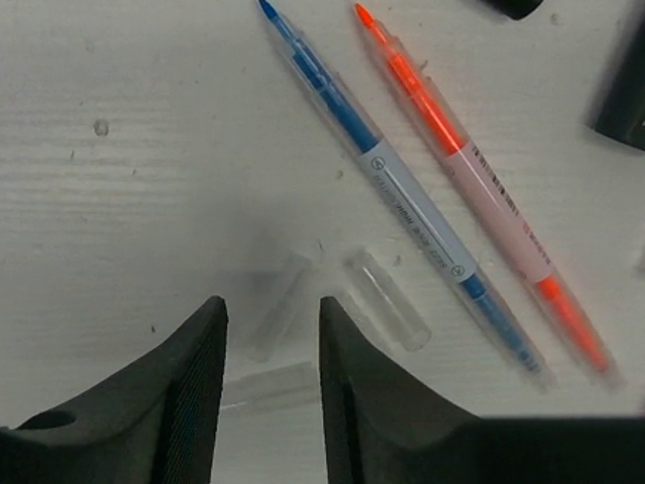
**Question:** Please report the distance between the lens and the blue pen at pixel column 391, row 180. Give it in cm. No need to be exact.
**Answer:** The blue pen at pixel column 391, row 180 sits about 16 centimetres away.

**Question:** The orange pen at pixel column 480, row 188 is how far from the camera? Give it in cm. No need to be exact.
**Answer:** 16 centimetres from the camera.

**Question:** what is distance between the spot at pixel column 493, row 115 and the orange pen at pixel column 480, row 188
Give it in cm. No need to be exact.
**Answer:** Best guess: 2 centimetres.

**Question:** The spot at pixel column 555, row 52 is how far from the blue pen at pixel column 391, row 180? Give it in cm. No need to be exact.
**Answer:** Straight line: 5 centimetres.

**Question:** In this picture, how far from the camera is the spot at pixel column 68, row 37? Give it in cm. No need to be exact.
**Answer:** The depth is 14 centimetres.

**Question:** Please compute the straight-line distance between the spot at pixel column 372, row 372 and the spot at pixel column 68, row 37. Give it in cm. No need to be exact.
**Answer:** I'd say 11 centimetres.

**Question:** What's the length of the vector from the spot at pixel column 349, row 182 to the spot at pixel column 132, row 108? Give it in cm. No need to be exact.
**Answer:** Best guess: 6 centimetres.

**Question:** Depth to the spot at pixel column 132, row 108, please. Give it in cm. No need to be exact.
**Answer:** I'd estimate 15 centimetres.

